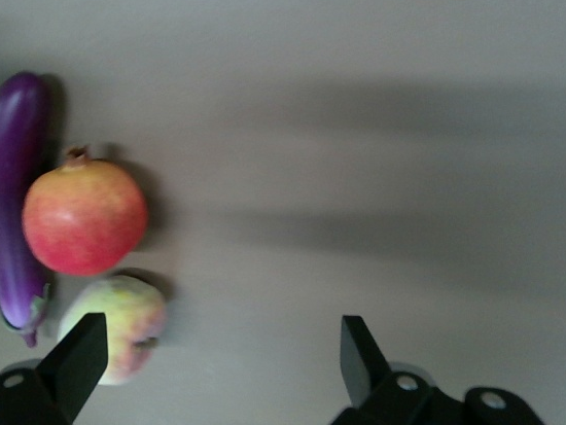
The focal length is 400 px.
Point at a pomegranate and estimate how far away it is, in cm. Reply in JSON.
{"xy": [84, 220], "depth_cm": 24.0}
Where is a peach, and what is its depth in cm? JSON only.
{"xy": [117, 328], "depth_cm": 28.3}
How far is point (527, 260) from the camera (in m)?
0.28
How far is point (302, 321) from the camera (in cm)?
33.2
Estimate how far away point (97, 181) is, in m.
0.25
